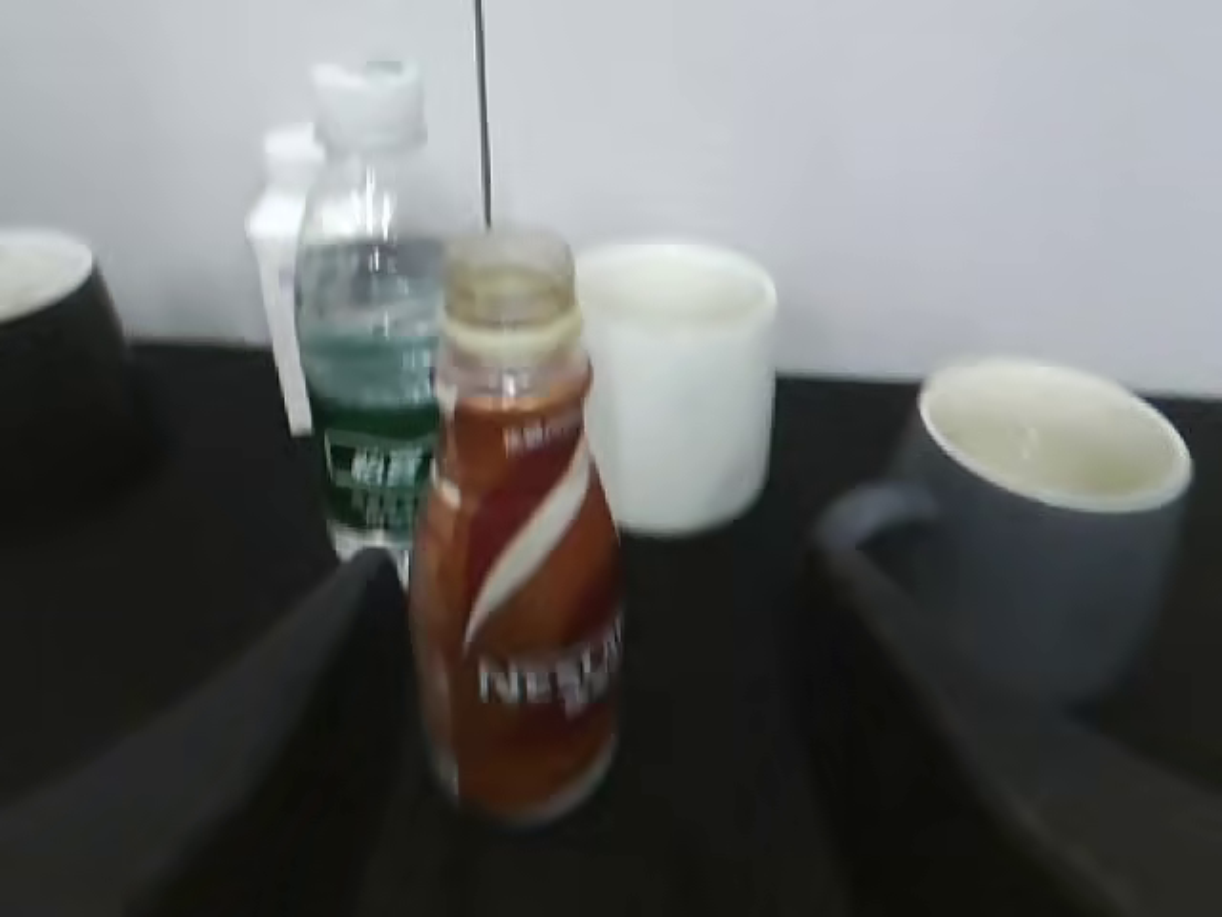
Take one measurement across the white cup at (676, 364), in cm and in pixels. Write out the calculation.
Real size ≈ 12.5 cm
Endpoints: (676, 243), (676, 533)
Size in pixels = 533 − 243 = 290 px
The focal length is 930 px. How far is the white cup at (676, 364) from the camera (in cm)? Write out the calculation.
Distance = focal length × real size / size in pixels = 930 × 12.5 / 290 = 40.1 cm
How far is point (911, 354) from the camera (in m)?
0.51
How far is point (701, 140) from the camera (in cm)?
45.2
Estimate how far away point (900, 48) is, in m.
0.42
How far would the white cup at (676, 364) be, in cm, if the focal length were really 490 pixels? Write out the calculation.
Distance = focal length × real size / size in pixels = 490 × 12.5 / 290 = 21.1 cm
